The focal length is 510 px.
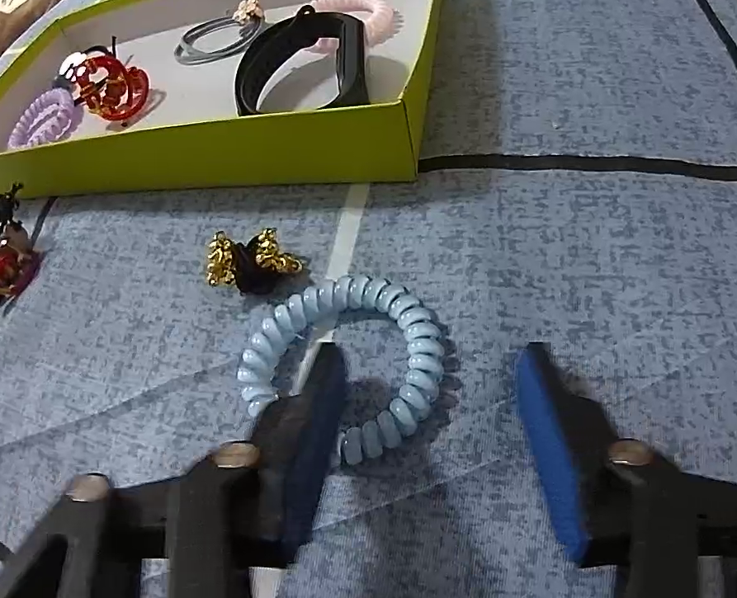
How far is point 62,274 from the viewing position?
177 millimetres

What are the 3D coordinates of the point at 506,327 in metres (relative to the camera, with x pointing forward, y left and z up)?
(0.130, -0.036, -0.008)

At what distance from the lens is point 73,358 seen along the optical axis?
0.513 feet

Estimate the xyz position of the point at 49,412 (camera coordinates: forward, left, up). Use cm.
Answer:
(14.7, 11.0, -4.2)

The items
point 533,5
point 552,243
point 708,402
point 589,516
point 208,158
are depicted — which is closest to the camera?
point 589,516

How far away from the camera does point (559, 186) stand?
0.487ft

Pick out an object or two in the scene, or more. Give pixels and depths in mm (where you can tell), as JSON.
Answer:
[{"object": "lime-green tray", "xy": [200, 164], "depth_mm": 169}, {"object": "light-blue coil hair tie", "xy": [349, 362]}, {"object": "small gold-and-black clip", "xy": [250, 259], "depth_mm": 149}, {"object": "black band", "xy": [299, 69]}]

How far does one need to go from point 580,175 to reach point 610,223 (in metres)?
0.021

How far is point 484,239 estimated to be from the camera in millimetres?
145

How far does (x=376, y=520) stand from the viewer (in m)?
0.113

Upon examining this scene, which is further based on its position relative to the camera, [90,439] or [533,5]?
[533,5]

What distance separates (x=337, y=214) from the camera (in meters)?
0.163

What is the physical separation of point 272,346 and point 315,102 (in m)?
0.107

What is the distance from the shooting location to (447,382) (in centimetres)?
12.7

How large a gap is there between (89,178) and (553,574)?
211mm

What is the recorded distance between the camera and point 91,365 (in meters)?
0.153

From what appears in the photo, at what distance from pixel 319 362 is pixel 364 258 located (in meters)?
0.045

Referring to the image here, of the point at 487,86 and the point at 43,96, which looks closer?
the point at 487,86
